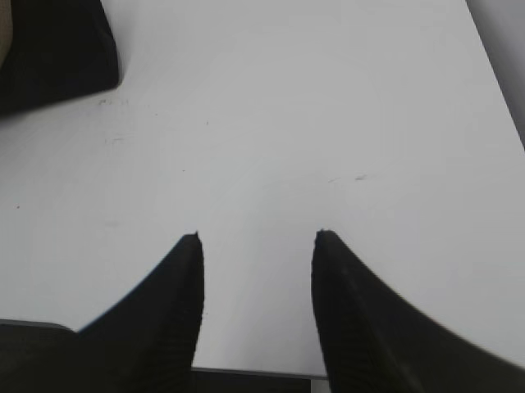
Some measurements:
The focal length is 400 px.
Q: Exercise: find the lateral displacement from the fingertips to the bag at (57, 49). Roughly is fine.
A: left: 188 millimeters
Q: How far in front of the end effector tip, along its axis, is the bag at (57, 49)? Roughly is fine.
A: 313 millimeters
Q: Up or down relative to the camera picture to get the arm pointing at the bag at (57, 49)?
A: up
